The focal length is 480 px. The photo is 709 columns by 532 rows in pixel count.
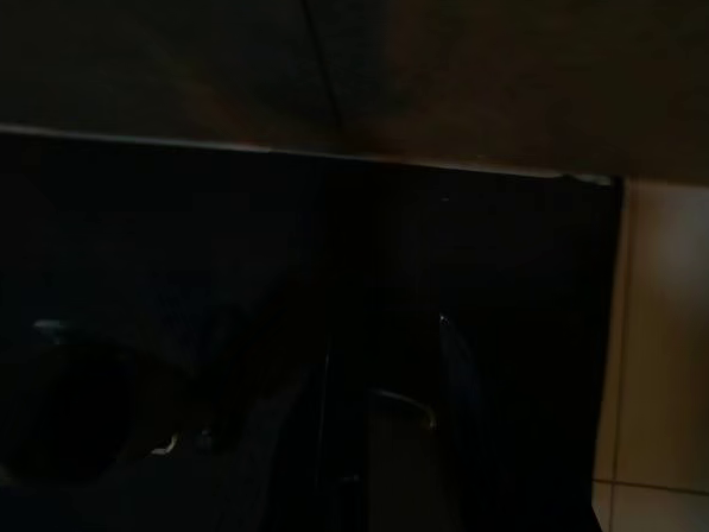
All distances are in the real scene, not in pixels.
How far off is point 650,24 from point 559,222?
14.42 inches

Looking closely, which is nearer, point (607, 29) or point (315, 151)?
point (607, 29)

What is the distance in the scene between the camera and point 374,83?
404mm

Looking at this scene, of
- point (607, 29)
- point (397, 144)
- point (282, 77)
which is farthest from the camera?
point (397, 144)

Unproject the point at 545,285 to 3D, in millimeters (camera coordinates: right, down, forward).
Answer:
(251, 25, 620)

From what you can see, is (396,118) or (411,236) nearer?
(396,118)

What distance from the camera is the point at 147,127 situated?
60.5 cm

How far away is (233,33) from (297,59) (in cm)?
5.3

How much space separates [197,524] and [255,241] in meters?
0.378

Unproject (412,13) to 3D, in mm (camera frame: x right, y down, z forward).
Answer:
(37, -161, 299)

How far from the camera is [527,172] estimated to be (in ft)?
2.014

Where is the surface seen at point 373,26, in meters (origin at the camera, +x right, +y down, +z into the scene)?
(0.013, -0.162, 0.319)

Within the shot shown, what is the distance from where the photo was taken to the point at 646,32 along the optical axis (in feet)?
0.944

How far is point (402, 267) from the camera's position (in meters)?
0.633

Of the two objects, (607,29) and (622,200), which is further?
(622,200)

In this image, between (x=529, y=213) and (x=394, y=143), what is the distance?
211 mm

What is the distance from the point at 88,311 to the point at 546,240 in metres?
0.632

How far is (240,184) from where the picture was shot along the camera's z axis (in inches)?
25.89

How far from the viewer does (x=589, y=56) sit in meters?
0.321

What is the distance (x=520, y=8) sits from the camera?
11.03 inches

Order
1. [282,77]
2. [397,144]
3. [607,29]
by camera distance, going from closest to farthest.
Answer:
[607,29]
[282,77]
[397,144]

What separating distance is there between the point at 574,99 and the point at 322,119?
245 mm

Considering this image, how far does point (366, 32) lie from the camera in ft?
1.072
